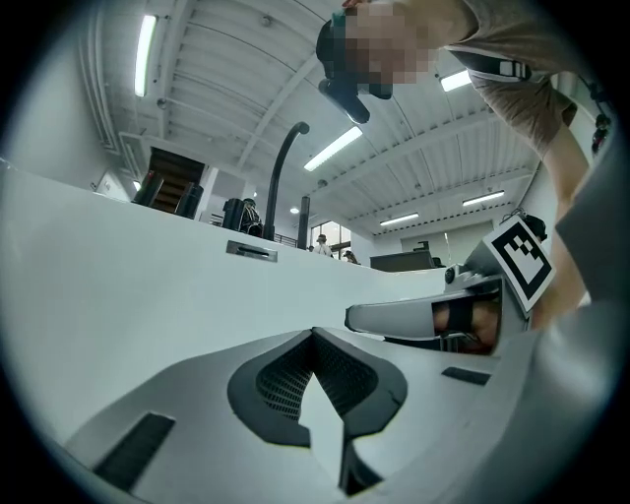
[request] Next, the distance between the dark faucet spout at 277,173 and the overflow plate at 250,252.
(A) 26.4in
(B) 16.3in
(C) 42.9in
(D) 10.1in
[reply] D
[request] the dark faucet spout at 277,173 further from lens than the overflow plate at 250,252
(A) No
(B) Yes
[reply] B
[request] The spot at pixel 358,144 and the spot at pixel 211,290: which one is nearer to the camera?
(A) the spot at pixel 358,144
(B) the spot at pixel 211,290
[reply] B
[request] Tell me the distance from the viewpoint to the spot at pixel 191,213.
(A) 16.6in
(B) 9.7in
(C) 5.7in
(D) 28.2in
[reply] B
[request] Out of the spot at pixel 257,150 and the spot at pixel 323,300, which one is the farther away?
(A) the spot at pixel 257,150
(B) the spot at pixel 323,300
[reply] A
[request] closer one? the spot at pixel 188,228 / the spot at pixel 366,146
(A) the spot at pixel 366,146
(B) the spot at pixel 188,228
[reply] B
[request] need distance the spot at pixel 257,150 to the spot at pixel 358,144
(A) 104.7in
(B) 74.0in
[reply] B
